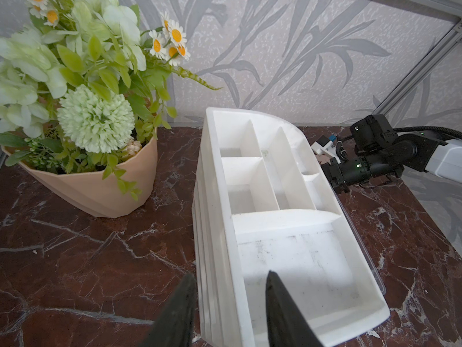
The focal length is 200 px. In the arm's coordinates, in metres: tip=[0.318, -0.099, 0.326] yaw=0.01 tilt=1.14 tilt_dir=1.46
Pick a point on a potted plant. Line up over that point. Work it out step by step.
Potted plant: at (78, 101)
Where the gripper would land: (187, 317)
Offset right in the image ≈ -0.135 m
Offset up in the image ≈ 0.138 m
Image right, in the arm's axes = (cos(yaw), sin(yaw)) = (cos(0.01), sin(0.01)) = (1.000, 0.010)
Image up, in the arm's axes = (-sin(yaw), cos(yaw)) = (-0.010, 1.000)
Move = offset right × image right + offset up × image up = -0.135 × (1.000, 0.010) + 0.138 × (-0.010, 1.000) = (-0.136, 0.137) m
Target = tip + move = (0.318, -0.099) + (-0.136, 0.137) = (0.182, 0.038) m
Length of the move = √((-0.136)² + 0.137²) = 0.193 m
Lined up already (within 0.02 m)? 0.193 ≥ 0.02, so no
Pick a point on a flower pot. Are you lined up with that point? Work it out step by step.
Flower pot: at (95, 195)
Where the gripper would land: (187, 317)
Offset right in the image ≈ -0.163 m
Offset up in the image ≈ 0.135 m
Image right, in the arm's axes = (cos(yaw), sin(yaw)) = (cos(0.01), sin(0.01)) = (1.000, 0.010)
Image up, in the arm's axes = (-sin(yaw), cos(yaw)) = (-0.010, 1.000)
Move = offset right × image right + offset up × image up = -0.163 × (1.000, 0.010) + 0.135 × (-0.010, 1.000) = (-0.164, 0.133) m
Target = tip + move = (0.318, -0.099) + (-0.164, 0.133) = (0.154, 0.034) m
Length of the move = √((-0.164)² + 0.133²) = 0.211 m
Lined up (within 0.02 m)? 0.211 ≥ 0.02, so no
